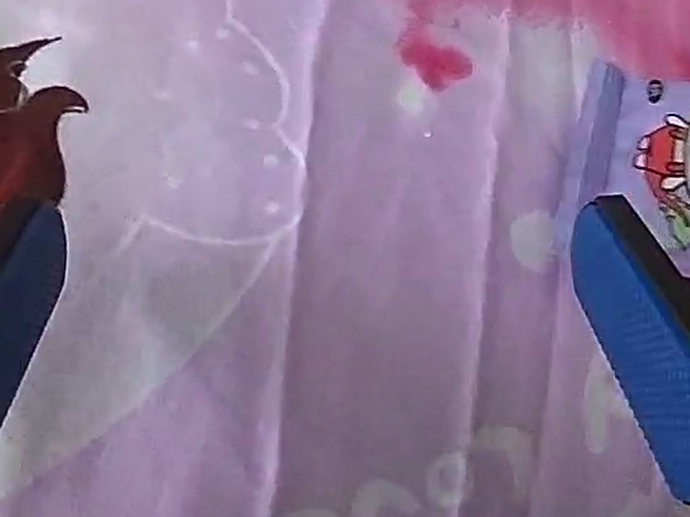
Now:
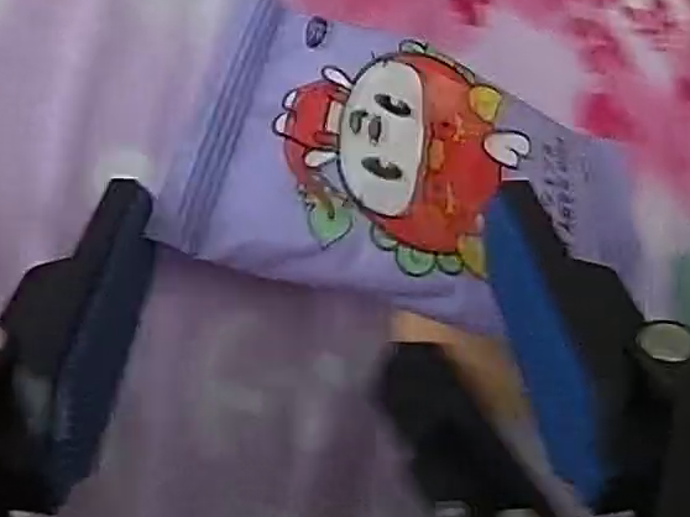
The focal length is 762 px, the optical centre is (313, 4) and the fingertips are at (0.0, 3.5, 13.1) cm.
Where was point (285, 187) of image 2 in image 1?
[650, 206]
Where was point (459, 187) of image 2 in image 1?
out of view
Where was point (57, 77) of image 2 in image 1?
[483, 161]
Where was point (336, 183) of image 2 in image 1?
[687, 200]
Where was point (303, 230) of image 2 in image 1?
[667, 236]
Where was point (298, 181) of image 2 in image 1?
[659, 200]
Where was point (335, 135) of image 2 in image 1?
[682, 164]
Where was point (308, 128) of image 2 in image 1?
[660, 161]
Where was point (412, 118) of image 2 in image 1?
out of view
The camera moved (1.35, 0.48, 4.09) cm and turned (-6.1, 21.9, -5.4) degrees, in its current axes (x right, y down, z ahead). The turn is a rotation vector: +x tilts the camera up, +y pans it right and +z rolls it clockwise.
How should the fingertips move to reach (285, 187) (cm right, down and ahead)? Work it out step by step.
Same point in image 1: (650, 206)
Lens distortion: too large to triangulate
Depth by eye ≈ 12.7 cm
Right of the camera = (x − centre x) × depth ÷ focal length = (285 − 313) × 12.7 ÷ 762 = -0.5 cm
Down from the camera = (y − centre y) × depth ÷ focal length = (187 − 4) × 12.7 ÷ 762 = 3.0 cm
From the fingertips = (right, down, depth) − fingertips = (-0.5, 3.0, 12.7) − (0.0, 3.5, 13.1) = (-0.5, -0.5, -0.4) cm
Between the fingers? yes
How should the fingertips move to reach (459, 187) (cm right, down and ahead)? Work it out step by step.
Same point in image 1: out of view, so can't triangulate
Depth by eye ≈ 13.6 cm
Right of the camera ≈ 2.7 cm
Down from the camera ≈ 3.4 cm
From the fingertips = (right, down, depth) − fingertips = (2.7, 3.4, 13.6) − (0.0, 3.5, 13.1) = (2.7, -0.1, 0.5) cm
Between the fingers? maybe
